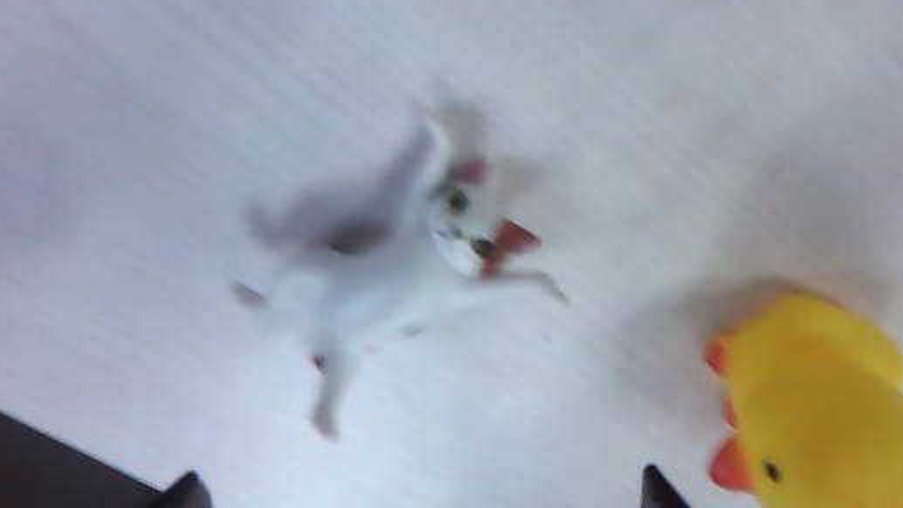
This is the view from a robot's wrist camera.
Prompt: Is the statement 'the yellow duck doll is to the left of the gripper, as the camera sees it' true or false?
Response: false

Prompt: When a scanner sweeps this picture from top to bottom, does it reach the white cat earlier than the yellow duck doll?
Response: yes

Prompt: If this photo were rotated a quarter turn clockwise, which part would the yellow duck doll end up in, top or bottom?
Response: bottom

